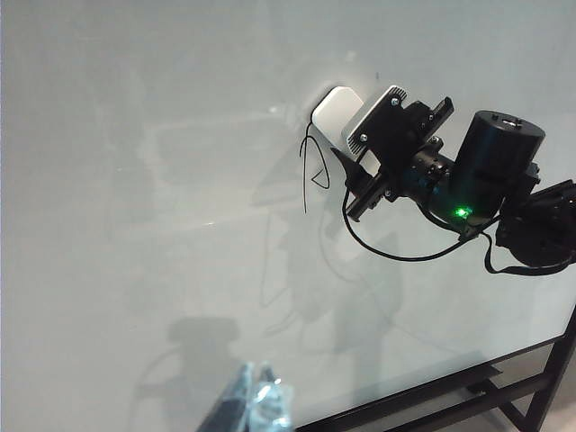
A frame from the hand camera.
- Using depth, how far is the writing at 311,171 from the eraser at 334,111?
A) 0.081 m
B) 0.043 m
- A
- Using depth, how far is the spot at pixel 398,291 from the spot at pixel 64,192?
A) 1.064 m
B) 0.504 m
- B
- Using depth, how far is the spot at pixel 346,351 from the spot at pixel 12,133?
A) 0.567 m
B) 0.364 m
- A
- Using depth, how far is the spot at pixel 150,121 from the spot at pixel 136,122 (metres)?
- 0.015 m.
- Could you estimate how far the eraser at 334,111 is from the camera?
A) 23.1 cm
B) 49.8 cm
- B
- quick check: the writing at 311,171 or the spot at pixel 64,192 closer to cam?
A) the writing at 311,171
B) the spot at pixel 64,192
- B
